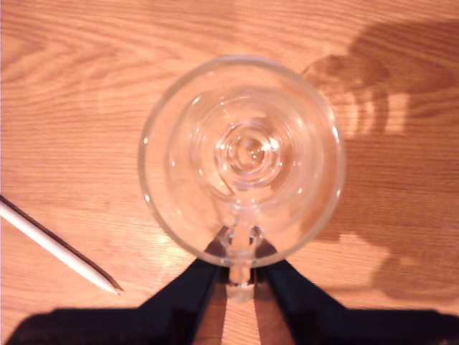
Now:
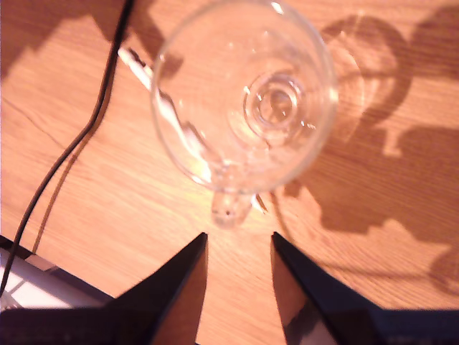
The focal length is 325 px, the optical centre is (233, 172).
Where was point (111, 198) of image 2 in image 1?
out of view
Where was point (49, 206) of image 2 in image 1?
out of view
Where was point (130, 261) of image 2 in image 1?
out of view
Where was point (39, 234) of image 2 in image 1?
out of view
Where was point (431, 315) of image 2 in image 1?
on the gripper
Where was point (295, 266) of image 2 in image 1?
on the gripper
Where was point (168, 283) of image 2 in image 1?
on the gripper
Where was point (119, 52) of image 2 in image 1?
out of view
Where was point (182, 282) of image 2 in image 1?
on the gripper
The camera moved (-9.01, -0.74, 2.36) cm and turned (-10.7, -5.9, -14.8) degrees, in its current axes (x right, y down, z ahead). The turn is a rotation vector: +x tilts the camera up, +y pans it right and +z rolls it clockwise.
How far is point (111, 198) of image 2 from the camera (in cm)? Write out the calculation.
Match in image 1: out of view, so can't triangulate
Depth by eye ~ 26.0 cm
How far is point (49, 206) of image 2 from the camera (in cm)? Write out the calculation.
Match in image 1: out of view, so can't triangulate
Depth by eye ~ 27.8 cm
